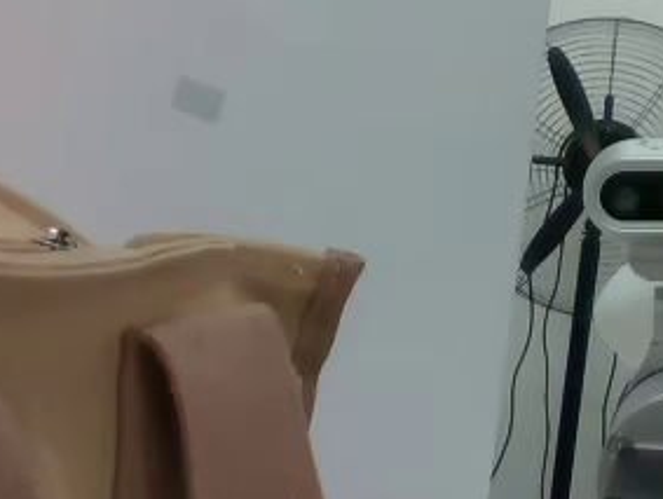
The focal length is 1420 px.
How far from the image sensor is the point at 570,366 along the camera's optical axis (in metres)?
2.510

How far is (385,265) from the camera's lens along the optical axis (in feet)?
2.781

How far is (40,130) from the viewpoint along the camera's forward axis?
87.9 cm

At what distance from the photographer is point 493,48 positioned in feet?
2.715

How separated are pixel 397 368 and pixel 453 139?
141 mm

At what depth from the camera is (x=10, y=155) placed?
0.883 metres

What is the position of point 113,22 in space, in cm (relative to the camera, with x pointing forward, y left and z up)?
(86.7, 13.1, 13.7)

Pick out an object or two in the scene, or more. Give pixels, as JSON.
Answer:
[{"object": "fan", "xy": [622, 113]}]

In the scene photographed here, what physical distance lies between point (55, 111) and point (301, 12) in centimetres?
16.2

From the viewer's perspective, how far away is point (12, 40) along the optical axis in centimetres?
87.9

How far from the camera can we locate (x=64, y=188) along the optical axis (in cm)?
87.9

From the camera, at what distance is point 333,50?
0.843 metres

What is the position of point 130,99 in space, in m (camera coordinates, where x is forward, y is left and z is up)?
(0.868, 0.121, 0.091)
